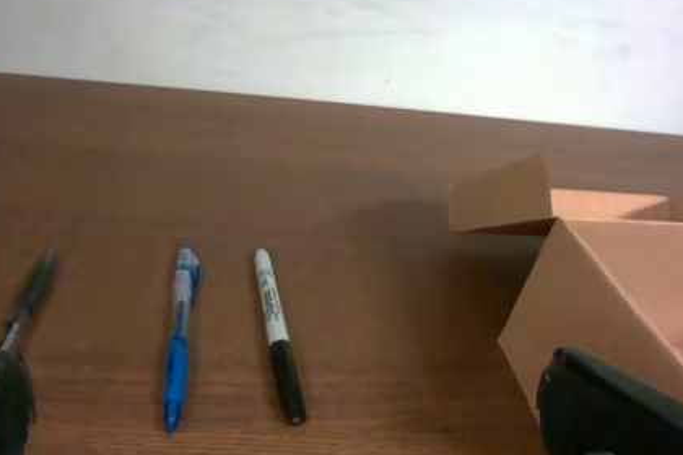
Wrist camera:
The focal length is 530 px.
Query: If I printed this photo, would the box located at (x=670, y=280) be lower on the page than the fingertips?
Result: No.
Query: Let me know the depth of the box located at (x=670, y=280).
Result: It's roughly 317 millimeters from the lens.
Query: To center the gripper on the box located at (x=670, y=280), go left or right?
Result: Right, no doubt.
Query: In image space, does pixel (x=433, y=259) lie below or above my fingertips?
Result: Pixel (x=433, y=259) appears above the fingertips in the image.
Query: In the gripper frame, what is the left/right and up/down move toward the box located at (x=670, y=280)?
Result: Move the gripper 228 millimeters to the right and 116 millimeters down.
